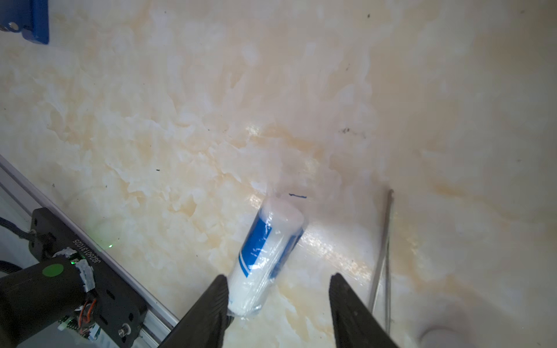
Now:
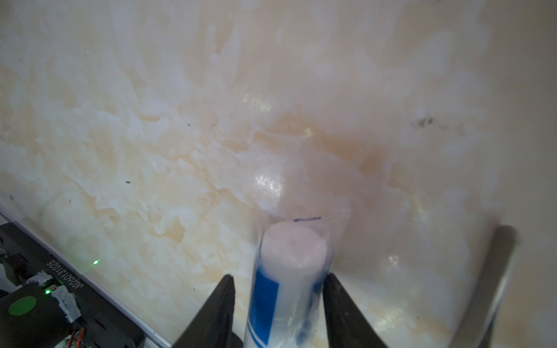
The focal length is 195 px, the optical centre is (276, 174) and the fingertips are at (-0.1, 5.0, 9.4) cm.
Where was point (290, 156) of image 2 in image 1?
[272, 150]
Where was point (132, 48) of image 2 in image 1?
[177, 81]
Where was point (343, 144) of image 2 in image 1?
[303, 143]
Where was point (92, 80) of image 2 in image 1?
[145, 99]
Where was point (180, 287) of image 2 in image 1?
[186, 255]
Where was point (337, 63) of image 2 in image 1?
[299, 97]
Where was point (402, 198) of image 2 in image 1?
[337, 175]
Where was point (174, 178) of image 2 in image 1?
[194, 166]
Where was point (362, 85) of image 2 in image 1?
[312, 109]
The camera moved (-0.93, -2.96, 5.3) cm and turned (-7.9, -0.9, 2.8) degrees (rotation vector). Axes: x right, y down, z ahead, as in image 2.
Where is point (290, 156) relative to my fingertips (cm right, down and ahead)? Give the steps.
Same point in image 1: (272, 150)
Lens distortion: small
Corrected for the turn = (272, 150) rotated by (7.9, 0.9, -2.8) degrees = (273, 122)
Disparity in y = 122 − 156 = -34 px
Pixels from centre = 122 − 174 = -52 px
Depth = (focal length × move down − pixels from centre × move ahead) / disparity = (195 × (-2.96) − (-52) × 5.3) / (-34) = (-577.2 − (-275.6)) / (-34) = -301.6 / (-34) = 8.9 cm
Right of the camera = (x − centre x) × depth / focal length = (290 − 276) × 8.9 / 195 = 0.6 cm
Down from the camera = (y − centre y) × depth / focal length = (156 − 174) × 8.9 / 195 = -0.8 cm
Offset = (right, down, depth) − fingertips = (0.6, -0.8, 8.9) − (-0.1, 5.0, 9.4) = (0.7, -5.8, -0.5) cm
If I closed now, would that point be between the fingertips? no
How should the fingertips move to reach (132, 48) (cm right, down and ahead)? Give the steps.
Same point in image 1: (177, 81)
Lens distortion: small
Corrected for the turn = (177, 81) rotated by (7.9, 0.9, -2.8) degrees = (168, 52)
Disparity in x = 168 − 132 = 36 px
Pixels from centre = 168 − 276 = -108 px
Depth = (focal length × move right − pixels from centre × move ahead) / disparity = (195 × (-0.93) − (-108) × 5.3) / 36 = (-181.35 − (-572.4)) / 36 = 391.05 / 36 = 10.9 cm
Right of the camera ≈ -8.1 cm
Down from the camera ≈ -6.6 cm
Offset = (right, down, depth) − fingertips = (-8.1, -6.6, 10.9) − (-0.1, 5.0, 9.4) = (-8.0, -11.6, 1.5) cm
If I closed now, would that point be between the fingertips? no
